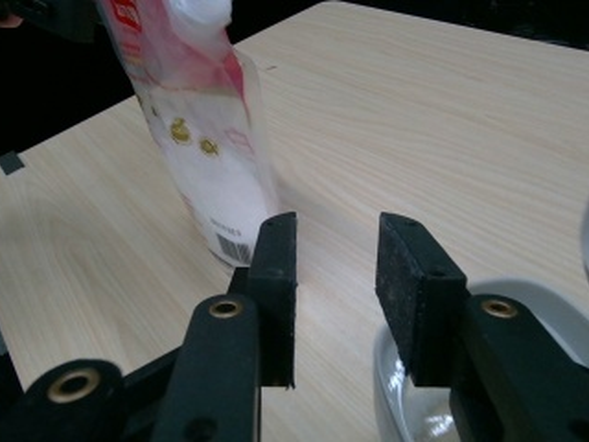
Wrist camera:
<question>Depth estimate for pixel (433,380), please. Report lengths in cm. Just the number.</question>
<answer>8.0</answer>
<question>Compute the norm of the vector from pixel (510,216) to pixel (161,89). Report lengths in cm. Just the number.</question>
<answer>25.4</answer>
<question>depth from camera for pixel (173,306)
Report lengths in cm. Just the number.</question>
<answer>28.7</answer>
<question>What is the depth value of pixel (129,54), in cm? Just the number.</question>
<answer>20.9</answer>
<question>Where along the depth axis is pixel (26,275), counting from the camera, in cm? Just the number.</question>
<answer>33.2</answer>
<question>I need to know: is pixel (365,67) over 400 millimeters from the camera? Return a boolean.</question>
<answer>True</answer>
